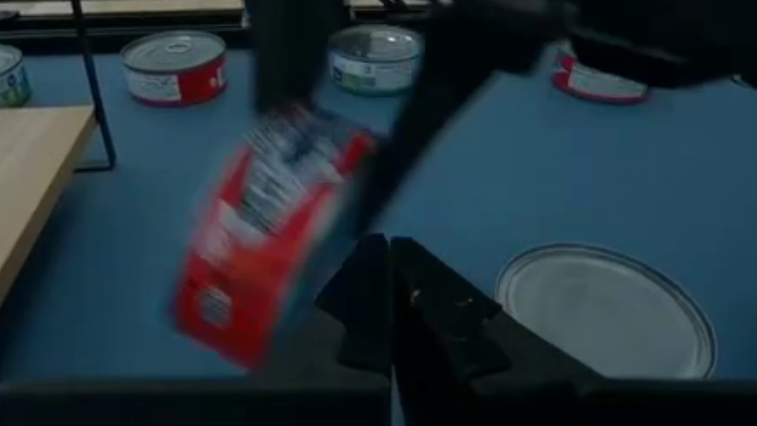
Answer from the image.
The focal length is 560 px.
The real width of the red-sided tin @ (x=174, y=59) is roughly 7.5 centimeters.
